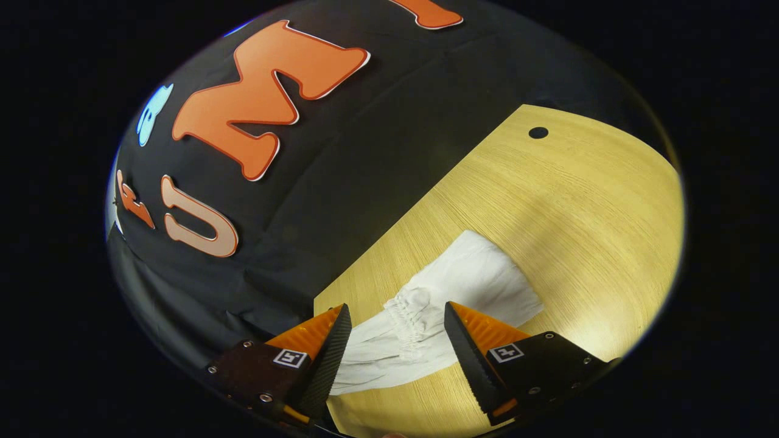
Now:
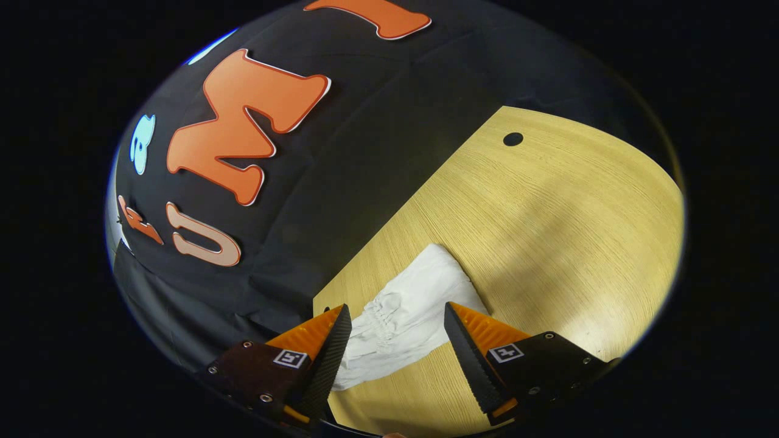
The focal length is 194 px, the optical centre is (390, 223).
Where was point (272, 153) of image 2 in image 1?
[294, 120]
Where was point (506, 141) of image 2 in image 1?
[532, 134]
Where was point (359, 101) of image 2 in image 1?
[395, 79]
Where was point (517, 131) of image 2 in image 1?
[540, 125]
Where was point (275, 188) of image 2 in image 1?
[289, 162]
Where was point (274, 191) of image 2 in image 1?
[288, 166]
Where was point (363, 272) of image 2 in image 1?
[377, 268]
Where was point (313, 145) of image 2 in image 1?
[341, 118]
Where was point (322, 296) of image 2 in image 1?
[324, 296]
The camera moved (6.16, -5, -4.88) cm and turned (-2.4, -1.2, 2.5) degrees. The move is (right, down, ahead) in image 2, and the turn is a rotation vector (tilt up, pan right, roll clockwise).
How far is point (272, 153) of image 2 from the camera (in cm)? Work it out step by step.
In image 1: (294, 120)
Lens distortion: too large to triangulate
Depth ≈ 31.8 cm
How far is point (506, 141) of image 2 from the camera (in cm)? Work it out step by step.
In image 1: (532, 134)
Lens distortion: too large to triangulate
Depth ≈ 35.0 cm
